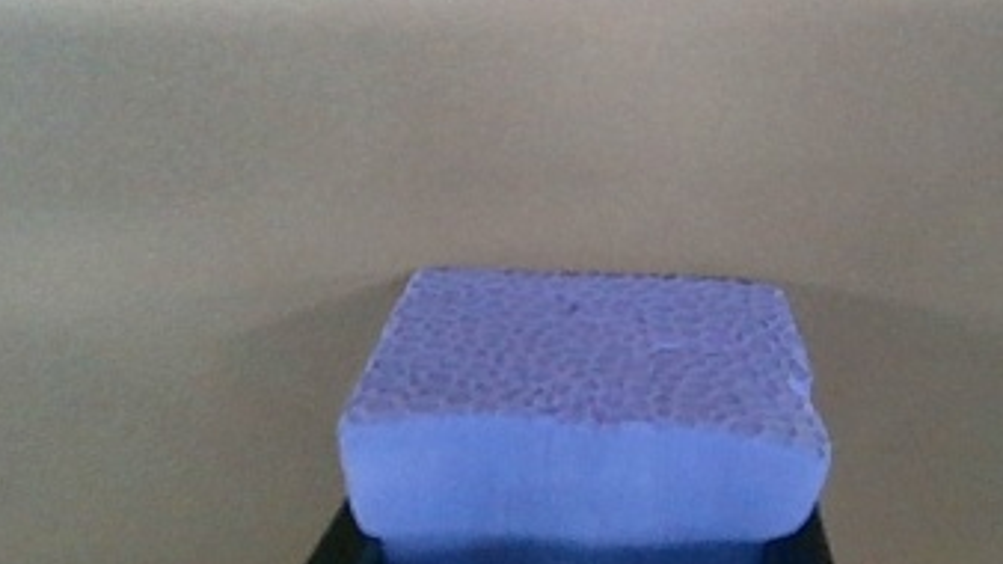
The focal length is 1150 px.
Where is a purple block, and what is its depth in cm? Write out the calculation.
Location: (603, 411)
Edges: (349, 405), (814, 412)
Apparent span = √((814 - 349)² + (412 - 405)²) = 465 px
True span ≈ 5.4 cm
Depth = focal length · true span / apparent span = 1150 · 5.4 / 465 = 13.4 cm
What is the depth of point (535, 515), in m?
0.130
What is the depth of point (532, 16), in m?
0.178
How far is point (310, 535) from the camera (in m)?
0.196
